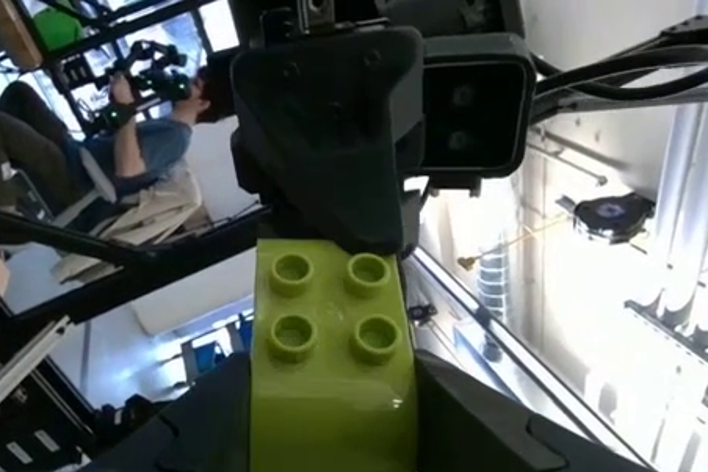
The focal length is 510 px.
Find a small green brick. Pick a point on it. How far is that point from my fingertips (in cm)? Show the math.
Where the fingertips would meet: at (333, 376), depth ≈ 11.0 cm
Small green brick: at (334, 377), depth ≈ 9.3 cm
Ahead = object depth - fingertip depth = 9.3 - 11.0 = -1.7 cm
Right of the fingertips ≈ -0.1 cm
Down from the fingertips ≈ -0.3 cm
Total distance = sqrt(ahead^2 + right^2 + down^2) = sqrt((-1.7)^2 + (-0.1)^2 + (-0.3)^2) = 1.7 cm
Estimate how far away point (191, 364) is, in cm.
485.6
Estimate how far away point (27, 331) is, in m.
0.630
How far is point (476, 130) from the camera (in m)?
0.202
